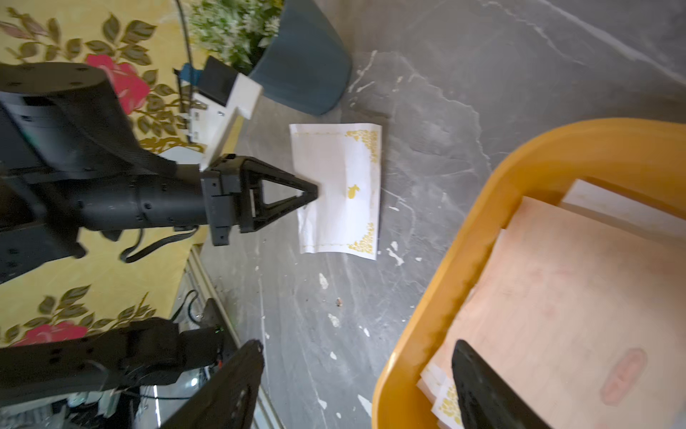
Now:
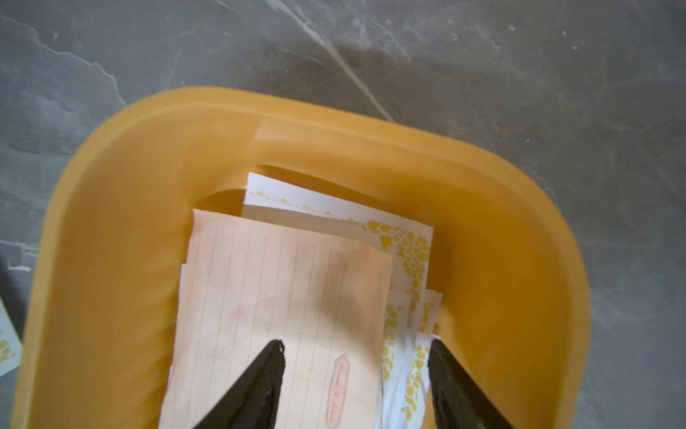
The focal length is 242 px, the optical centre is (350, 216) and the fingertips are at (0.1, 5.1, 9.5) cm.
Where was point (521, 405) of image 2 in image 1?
out of view
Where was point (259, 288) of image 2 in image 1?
[561, 263]
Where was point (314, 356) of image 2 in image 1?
[603, 335]
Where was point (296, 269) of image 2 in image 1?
[604, 259]
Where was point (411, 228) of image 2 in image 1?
out of view
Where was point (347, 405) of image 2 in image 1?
[633, 393]
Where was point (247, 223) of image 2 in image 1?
[568, 215]
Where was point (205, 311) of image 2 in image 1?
[512, 264]
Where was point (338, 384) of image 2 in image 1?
[626, 370]
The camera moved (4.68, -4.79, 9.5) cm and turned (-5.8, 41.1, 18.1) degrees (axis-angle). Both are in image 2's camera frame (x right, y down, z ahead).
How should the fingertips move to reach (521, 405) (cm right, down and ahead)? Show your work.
In image 1: out of view, so can't triangulate
Estimated depth ≈ 8.6 cm
Right of the camera ≈ 6.1 cm
Down from the camera ≈ 6.3 cm
From the fingertips = (right, down, depth) - fingertips = (6.1, 6.3, 8.6) - (0.1, 5.1, 9.5) = (6.0, 1.2, -0.9) cm
Between the fingers? no
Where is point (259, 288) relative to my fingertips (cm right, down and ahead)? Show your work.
In image 1: (561, 263)
Lens distortion: small
Corrected for the turn = (561, 263) rotated by (5.8, -41.1, -18.1) degrees = (351, 202)
Shift in x = 351 - 259 = 92 px
Pixels from centre = 351 - 350 = 1 px
Depth = (focal length × move right - pixels from centre × move ahead) / shift = (242 × 4.68 - 1 × 9.5) / 92 = (1132.56 - 9.5) / 92 = 1123.06 / 92 = 12.2 cm
Right of the camera ≈ -4.6 cm
Down from the camera ≈ 3.4 cm
From the fingertips = (right, down, depth) - fingertips = (-4.6, 3.4, 12.2) - (0.1, 5.1, 9.5) = (-4.7, -1.7, 2.7) cm
Between the fingers? no
